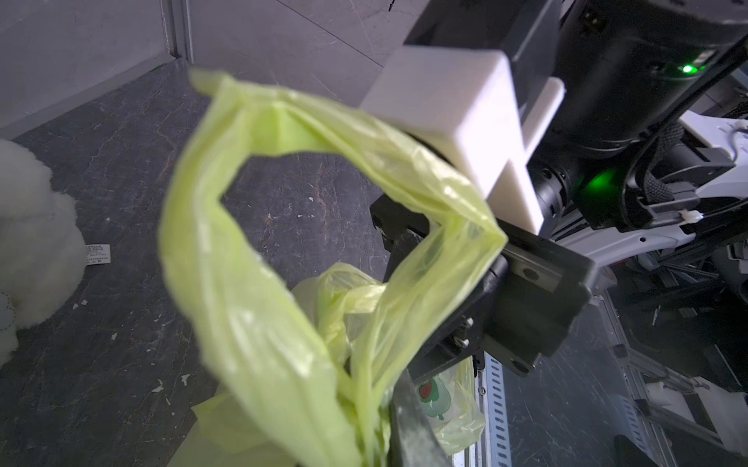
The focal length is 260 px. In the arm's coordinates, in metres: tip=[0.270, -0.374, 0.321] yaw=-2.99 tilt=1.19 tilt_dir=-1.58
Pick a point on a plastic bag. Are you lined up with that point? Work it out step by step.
Plastic bag: pixel (318, 409)
Spot straight below the gripper: (275, 429)
Offset right in the picture ~ -0.025 m (measured parallel to the ground, though from here the point appears right of the landing spot)
Offset up in the picture ~ -0.015 m (measured parallel to the ground, though from here the point appears above the landing spot)
Picture right, in the arm's axes = (cos(yaw), sin(yaw)) = (cos(-2.99), sin(-2.99)) = (-0.989, -0.151)
Picture up, in the arm's axes = (-sin(yaw), cos(yaw)) = (0.151, -0.989)
Move = offset right * picture right + offset up * picture up = -0.025 * (-0.989, -0.151) + (-0.015) * (0.151, -0.989) = (0.022, 0.019) m
Goal = tip + move = (0.270, -0.374) + (0.022, 0.019) = (0.292, -0.355) m
Length of the move = sqrt(0.022**2 + 0.019**2) = 0.029 m
Lined up (within 0.02 m)? 0.029 >= 0.02, so no
